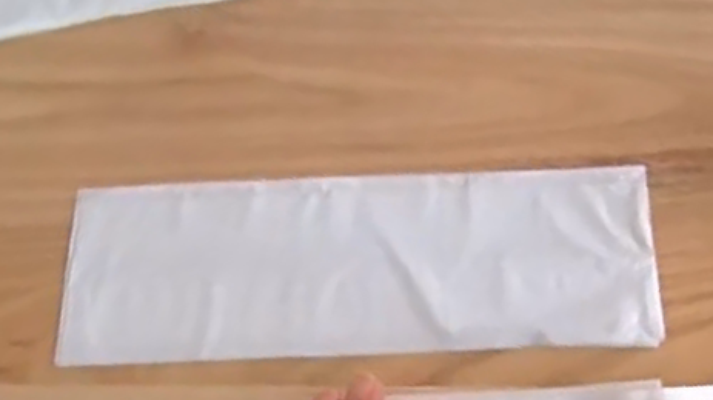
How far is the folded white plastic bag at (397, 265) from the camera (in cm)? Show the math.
Edges: (63, 277), (654, 254)
Physical span ≈ 25.5 cm
Apparent span = √((654 − 63)² + (277 − 254)²) = 591 px
Focal length ≈ 1040 px
Depth = focal length × physical span / apparent span = 1040 × 25.5 / 591 = 44.9 cm
